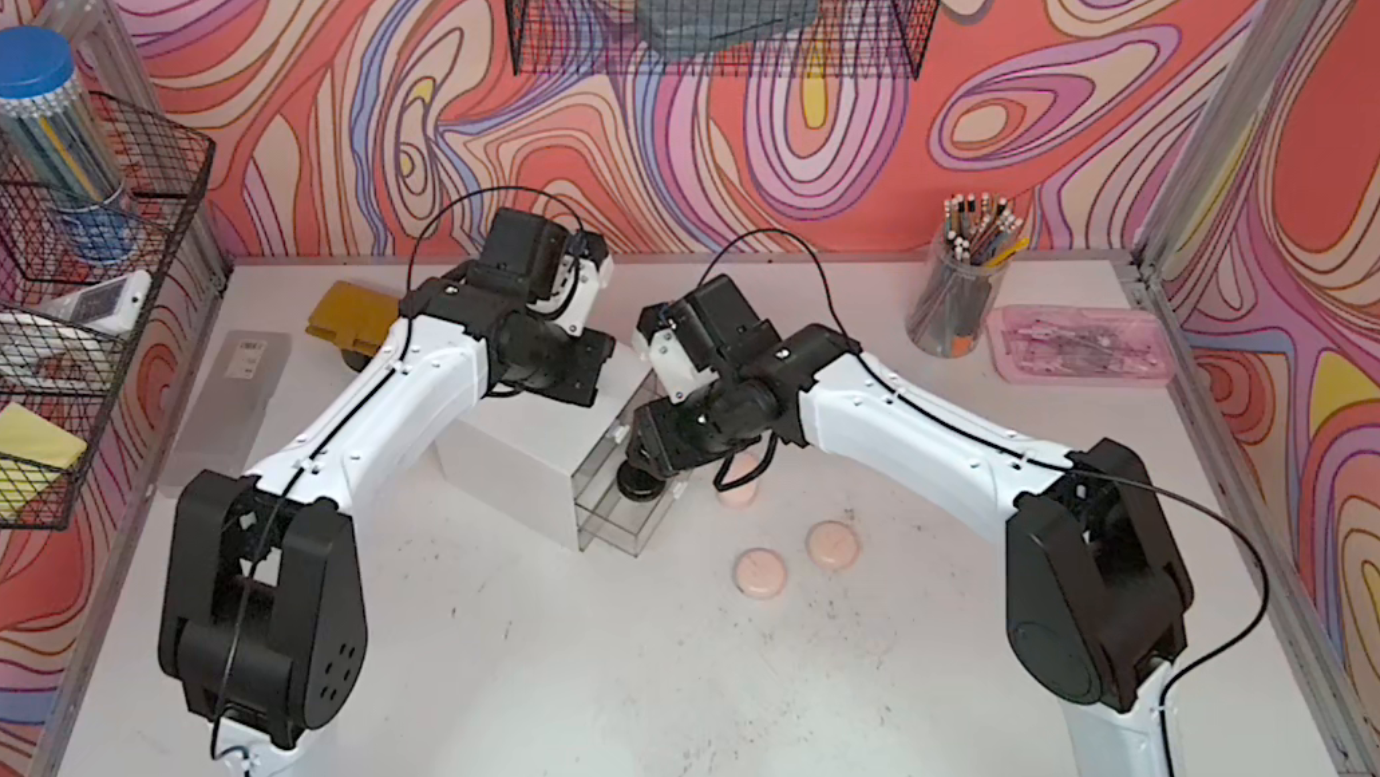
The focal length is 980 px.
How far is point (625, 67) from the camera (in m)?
1.071
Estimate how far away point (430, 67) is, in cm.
106.2
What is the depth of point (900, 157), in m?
1.161
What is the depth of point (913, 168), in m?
1.172
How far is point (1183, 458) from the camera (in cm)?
105.1
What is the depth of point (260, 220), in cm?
121.6
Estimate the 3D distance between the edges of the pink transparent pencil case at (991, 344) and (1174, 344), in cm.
22.7
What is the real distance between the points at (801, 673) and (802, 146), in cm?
59.3
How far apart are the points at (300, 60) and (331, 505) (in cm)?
69.8
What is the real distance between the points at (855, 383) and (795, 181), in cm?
57.5
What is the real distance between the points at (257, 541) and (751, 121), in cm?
76.4
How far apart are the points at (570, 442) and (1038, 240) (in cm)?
72.2
